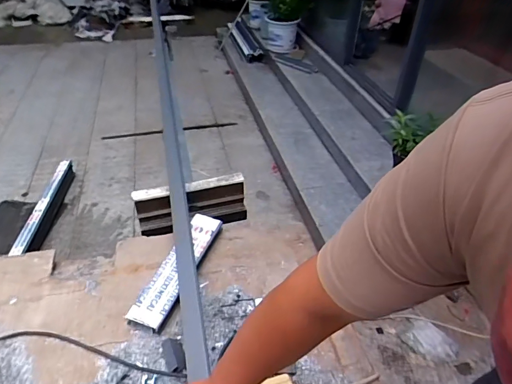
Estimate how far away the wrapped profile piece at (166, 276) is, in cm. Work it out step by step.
Opposite edges: (211, 217), (139, 324)
Physical size ≈ 30.6 cm
Size in pixels = √((211 − 139)² + (324 − 217)²) = 129 px
Focal length ≈ 400 px
Depth = focal length × physical size ÷ size in pixels = 400 × 30.6 ÷ 129 = 94.9 cm
